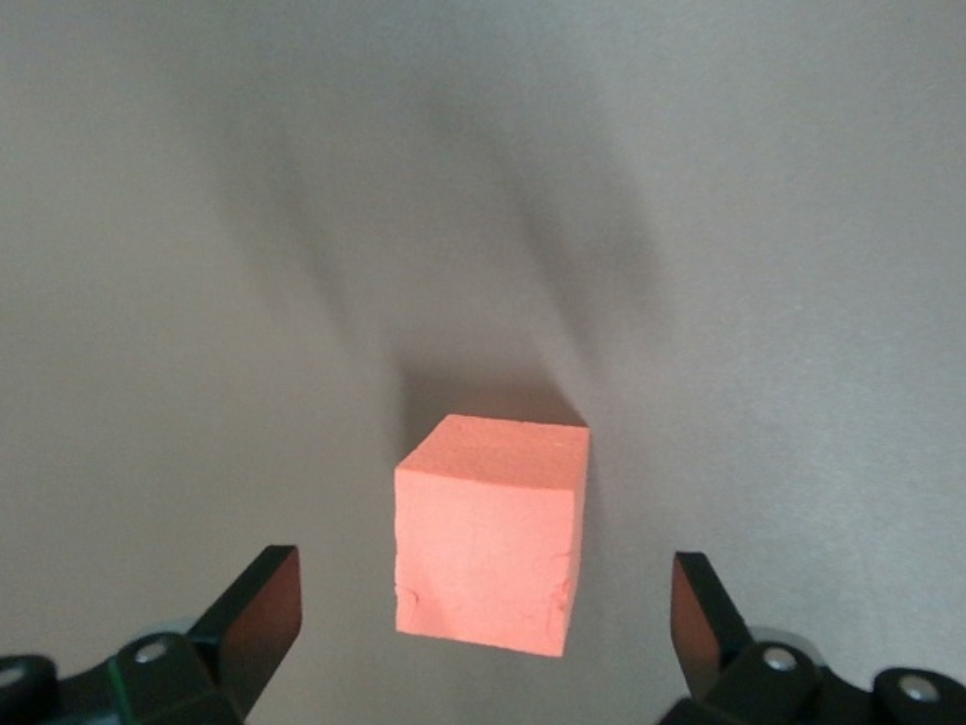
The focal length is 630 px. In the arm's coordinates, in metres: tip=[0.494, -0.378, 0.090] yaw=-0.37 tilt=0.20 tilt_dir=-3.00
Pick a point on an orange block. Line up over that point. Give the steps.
Orange block: pixel (491, 551)
Going straight down, the gripper lands at: (514, 524)
Error right in the image ≈ -0.008 m
Error up in the image ≈ -0.010 m
Image right, in the arm's axes = (cos(yaw), sin(yaw)) = (cos(-0.37), sin(-0.37)) = (0.932, -0.362)
Image up, in the arm's axes = (-sin(yaw), cos(yaw)) = (0.362, 0.932)
Move = error right × image right + error up × image up = -0.008 × (0.932, -0.362) + (-0.010) × (0.362, 0.932) = (-0.011, -0.006) m
New position = tip + move = (0.494, -0.378) + (-0.011, -0.006) = (0.483, -0.384) m
Distance to move = √((-0.011)² + (-0.006)²) = 0.013 m
Lined up to begin with (within 0.02 m)? 0.013 < 0.02, so yes
